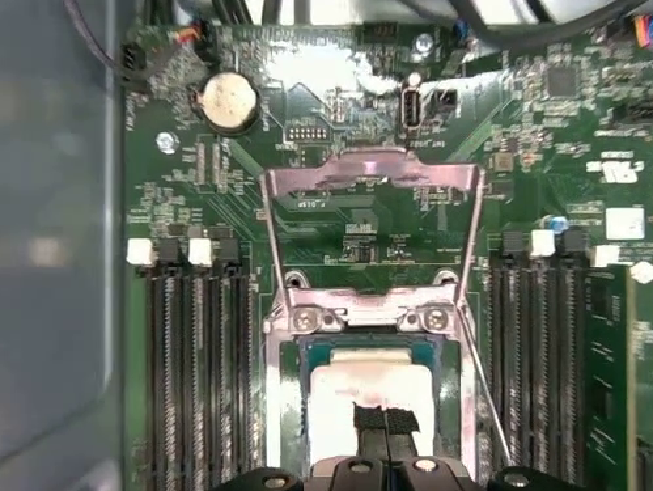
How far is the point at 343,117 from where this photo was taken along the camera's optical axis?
0.191 metres

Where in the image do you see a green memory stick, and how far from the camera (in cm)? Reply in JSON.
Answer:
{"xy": [607, 369], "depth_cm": 16.6}

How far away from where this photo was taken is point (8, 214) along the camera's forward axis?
136 mm

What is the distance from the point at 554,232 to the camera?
0.567 feet

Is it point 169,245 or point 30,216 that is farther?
point 169,245

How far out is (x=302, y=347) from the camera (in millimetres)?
188

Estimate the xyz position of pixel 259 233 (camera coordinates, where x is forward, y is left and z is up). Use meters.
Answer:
(0.193, 0.024, 0.004)

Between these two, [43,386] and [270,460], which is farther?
[270,460]

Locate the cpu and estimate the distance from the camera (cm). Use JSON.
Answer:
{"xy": [353, 386], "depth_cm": 18.3}

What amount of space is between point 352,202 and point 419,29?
6.9 cm

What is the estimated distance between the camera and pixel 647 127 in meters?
0.185

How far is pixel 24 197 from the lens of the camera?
14.2 centimetres

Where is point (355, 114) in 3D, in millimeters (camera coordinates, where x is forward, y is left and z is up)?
(191, -11, 48)

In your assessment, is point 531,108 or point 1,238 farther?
point 531,108

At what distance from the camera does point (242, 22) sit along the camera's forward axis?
0.203m

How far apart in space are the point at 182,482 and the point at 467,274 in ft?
0.422

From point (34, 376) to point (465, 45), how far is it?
17.0 cm

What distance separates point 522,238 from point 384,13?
10.4cm

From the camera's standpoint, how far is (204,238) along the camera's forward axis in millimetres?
175
